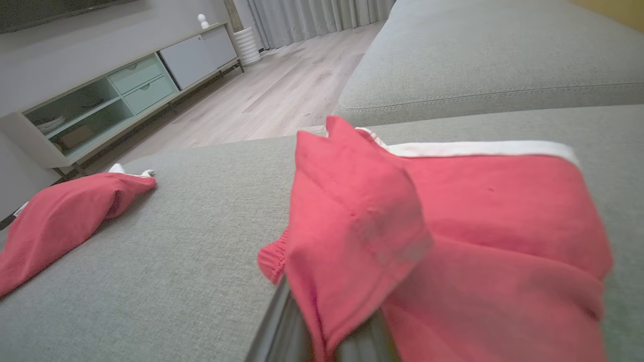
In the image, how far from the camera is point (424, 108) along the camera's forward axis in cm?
42.2

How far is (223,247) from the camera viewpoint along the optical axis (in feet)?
0.658

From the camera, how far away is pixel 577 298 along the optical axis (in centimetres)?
9.9

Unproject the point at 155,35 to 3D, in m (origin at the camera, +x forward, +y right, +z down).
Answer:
(2.173, -1.511, -1.506)

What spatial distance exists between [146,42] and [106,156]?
1.094 m

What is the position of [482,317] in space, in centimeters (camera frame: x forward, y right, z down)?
(10.0, 6.5, 4.8)

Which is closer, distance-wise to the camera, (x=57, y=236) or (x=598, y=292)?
(x=598, y=292)

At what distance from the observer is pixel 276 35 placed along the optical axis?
10.964ft

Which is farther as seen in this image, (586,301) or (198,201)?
(198,201)

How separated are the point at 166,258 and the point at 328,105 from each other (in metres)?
1.328

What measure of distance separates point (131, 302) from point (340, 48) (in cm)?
267.5

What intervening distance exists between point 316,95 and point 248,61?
1890 millimetres

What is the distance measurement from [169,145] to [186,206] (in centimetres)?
165.8

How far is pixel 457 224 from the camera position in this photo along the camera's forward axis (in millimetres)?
135

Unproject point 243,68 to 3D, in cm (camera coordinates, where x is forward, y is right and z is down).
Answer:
(293.3, -93.6, -159.4)

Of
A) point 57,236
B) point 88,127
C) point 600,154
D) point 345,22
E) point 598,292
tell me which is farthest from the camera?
point 345,22

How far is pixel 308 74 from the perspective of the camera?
1954 mm

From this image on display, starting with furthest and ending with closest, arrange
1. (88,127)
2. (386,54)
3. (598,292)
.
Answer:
1. (88,127)
2. (386,54)
3. (598,292)

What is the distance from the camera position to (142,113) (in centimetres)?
178.5

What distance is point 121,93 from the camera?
1.661 meters

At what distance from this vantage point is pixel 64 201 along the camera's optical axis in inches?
10.13

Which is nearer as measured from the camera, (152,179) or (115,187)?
(115,187)

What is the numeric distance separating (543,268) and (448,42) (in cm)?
54.8
